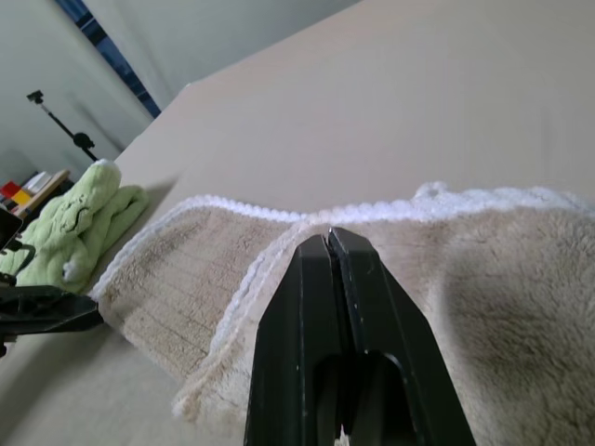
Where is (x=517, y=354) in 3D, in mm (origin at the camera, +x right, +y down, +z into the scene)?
(56, 33, 91)

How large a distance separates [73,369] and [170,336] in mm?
103

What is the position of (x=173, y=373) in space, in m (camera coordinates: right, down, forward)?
(-0.062, 0.078, 0.189)

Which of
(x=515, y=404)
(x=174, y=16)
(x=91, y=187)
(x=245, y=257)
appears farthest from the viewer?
(x=174, y=16)

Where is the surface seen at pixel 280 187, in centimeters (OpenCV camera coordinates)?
(-0.9, -2.6, 27.0)

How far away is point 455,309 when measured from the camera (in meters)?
0.105

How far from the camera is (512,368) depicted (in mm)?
90

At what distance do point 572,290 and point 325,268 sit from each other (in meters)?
0.068

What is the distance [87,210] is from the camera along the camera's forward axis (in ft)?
1.160

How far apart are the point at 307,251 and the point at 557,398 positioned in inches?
2.63

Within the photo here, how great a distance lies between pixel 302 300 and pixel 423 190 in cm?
13.4

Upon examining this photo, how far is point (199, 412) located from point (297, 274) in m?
0.112

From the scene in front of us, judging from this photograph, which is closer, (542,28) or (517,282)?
(517,282)

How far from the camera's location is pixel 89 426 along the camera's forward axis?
20.7 cm

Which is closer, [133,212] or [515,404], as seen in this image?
[515,404]

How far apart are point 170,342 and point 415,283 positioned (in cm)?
14.9

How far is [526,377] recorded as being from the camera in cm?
8.7

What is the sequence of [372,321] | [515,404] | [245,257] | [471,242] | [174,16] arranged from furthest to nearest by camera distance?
[174,16] → [245,257] → [471,242] → [515,404] → [372,321]

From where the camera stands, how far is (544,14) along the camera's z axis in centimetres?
24.9

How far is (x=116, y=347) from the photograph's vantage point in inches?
9.59

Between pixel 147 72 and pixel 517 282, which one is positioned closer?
pixel 517 282

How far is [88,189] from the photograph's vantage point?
367 mm

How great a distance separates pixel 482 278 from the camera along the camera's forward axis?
0.350 ft
